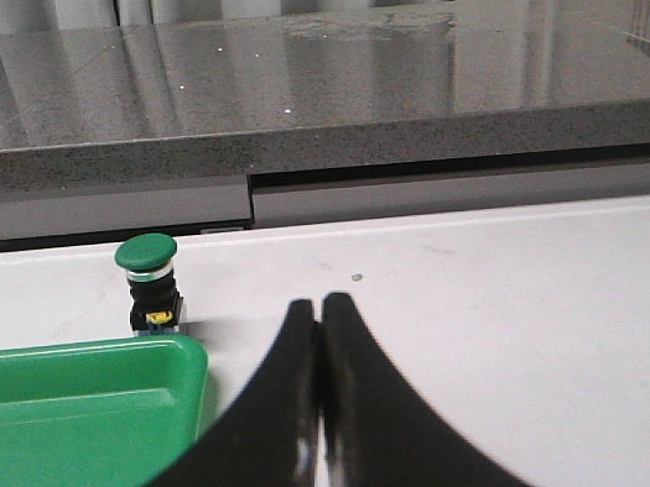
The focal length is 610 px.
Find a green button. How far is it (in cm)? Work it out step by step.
Pixel: (147, 283)
Opposite edges: (144, 235), (153, 332)
Apparent size = √((153 − 144)² + (332 − 235)²) = 97 px
True size ≈ 6.3 cm
Distance = focal length × true size ÷ apparent size = 610 × 6.3 ÷ 97 = 39.6 cm
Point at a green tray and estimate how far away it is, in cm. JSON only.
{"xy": [60, 389], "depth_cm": 37.8}
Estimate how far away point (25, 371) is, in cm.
37.7
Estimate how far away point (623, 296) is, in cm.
43.9
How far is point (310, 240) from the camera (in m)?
0.54
